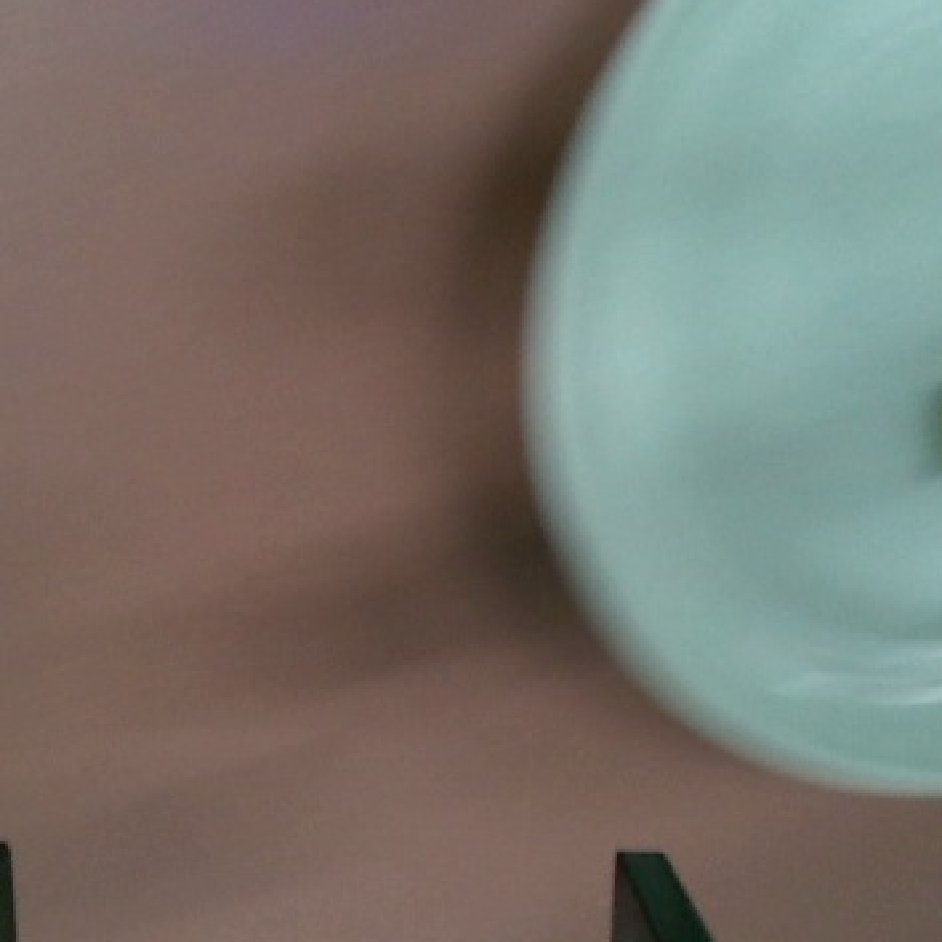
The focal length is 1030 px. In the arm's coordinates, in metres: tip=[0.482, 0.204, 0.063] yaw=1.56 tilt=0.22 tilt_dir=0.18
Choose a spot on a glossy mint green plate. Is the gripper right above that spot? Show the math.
Glossy mint green plate: pixel (906, 137)
Where the gripper would land: (324, 665)
Gap right in the image: about 0.111 m
Gap up in the image: about 0.111 m
Image right, in the arm's axes = (cos(yaw), sin(yaw)) = (cos(1.56), sin(1.56)) = (0.011, 1.000)
Image up, in the arm's axes = (-sin(yaw), cos(yaw)) = (-1.000, 0.011)
Move = gap right * image right + gap up * image up = 0.111 * (0.011, 1.000) + 0.111 * (-1.000, 0.011) = (-0.110, 0.112) m
Target = tip + move = (0.482, 0.204) + (-0.110, 0.112) = (0.372, 0.316) m
Distance to move = sqrt((-0.110)^2 + 0.112^2) = 0.157 m
Lined up (within 0.02 m)? 0.157 >= 0.02, so no
